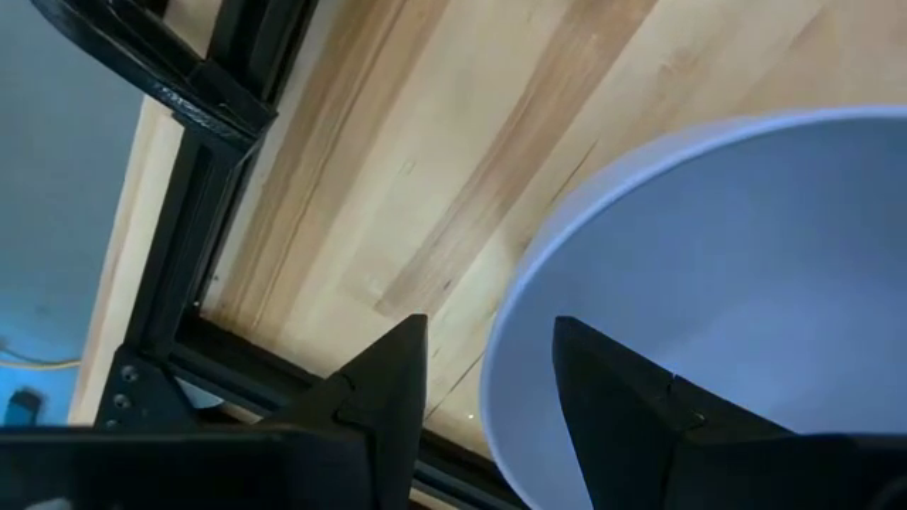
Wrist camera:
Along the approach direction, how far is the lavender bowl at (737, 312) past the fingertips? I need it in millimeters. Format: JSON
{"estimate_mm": 67}
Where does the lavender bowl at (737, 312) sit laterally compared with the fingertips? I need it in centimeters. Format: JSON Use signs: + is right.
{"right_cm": 10.2}
